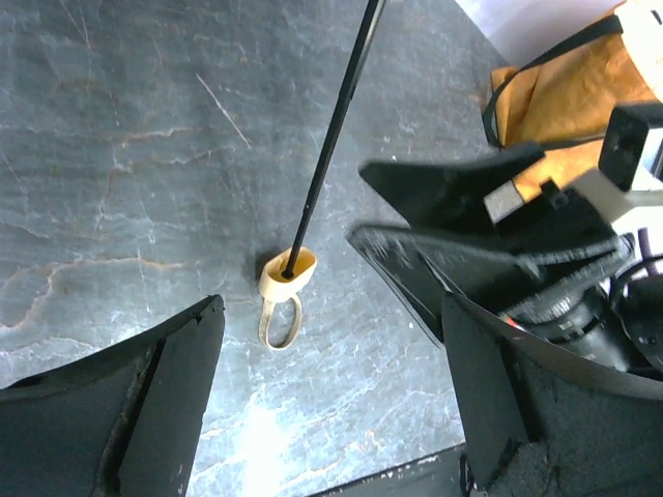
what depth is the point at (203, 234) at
304 millimeters
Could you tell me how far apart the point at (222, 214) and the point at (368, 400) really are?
238 millimeters
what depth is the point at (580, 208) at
200 millimeters
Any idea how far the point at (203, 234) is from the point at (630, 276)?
275 millimeters
